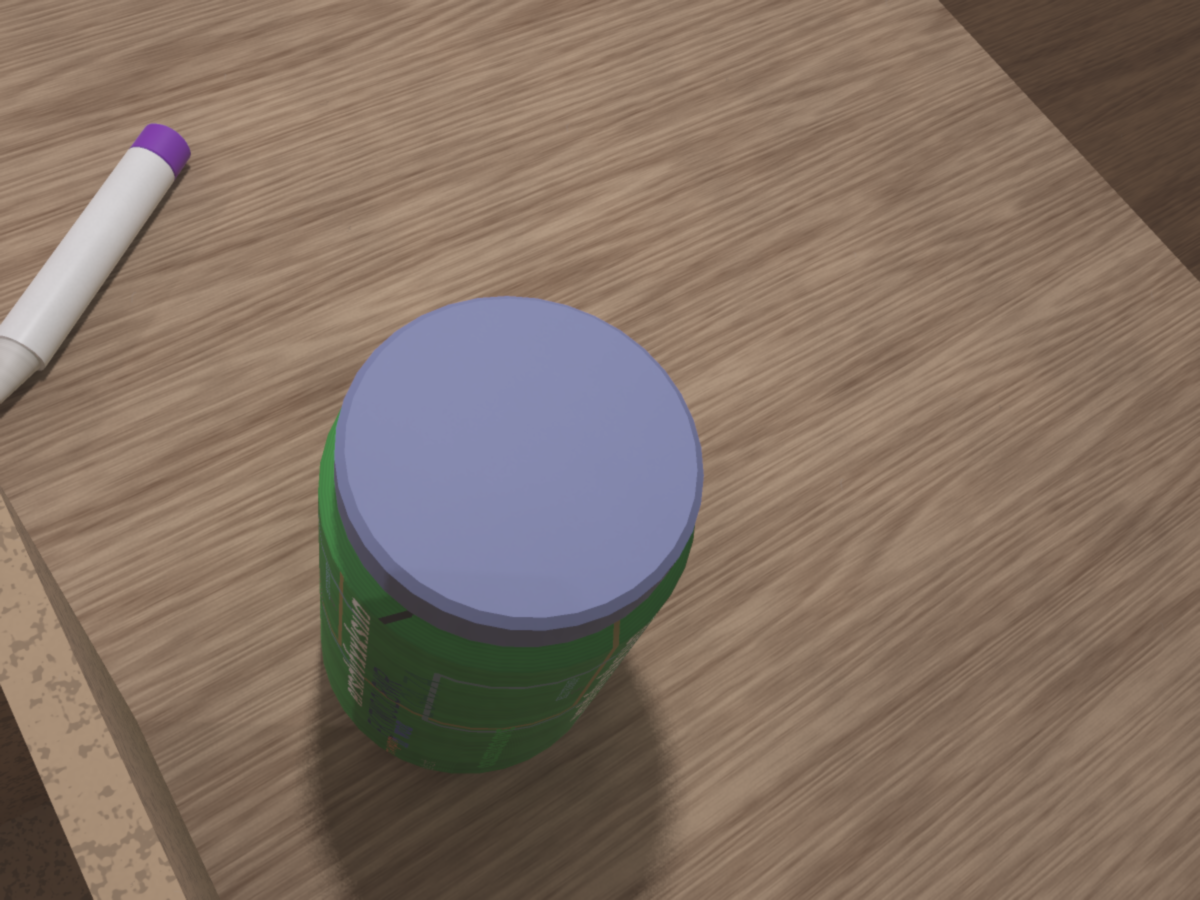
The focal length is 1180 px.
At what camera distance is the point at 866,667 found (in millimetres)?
383

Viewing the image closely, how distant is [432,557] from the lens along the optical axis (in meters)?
0.234

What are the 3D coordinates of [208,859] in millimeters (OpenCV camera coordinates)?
(-105, 110, 319)

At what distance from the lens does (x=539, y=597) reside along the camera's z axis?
9.22 inches

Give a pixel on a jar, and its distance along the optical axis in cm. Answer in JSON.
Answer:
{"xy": [498, 527], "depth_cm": 23.9}

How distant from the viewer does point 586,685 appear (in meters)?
0.279

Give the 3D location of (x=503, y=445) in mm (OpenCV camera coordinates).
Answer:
(-20, -1, 248)

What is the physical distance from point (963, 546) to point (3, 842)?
308mm

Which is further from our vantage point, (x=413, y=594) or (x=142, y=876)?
(x=413, y=594)

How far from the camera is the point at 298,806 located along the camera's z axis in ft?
1.081

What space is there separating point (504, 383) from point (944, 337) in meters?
0.250

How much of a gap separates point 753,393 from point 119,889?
0.981ft

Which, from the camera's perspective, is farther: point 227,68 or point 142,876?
point 227,68

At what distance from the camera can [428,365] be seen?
0.253m

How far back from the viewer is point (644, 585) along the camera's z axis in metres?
0.241

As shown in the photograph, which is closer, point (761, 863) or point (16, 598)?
point (16, 598)

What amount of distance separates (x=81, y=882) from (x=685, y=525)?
190mm

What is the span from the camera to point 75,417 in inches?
14.45
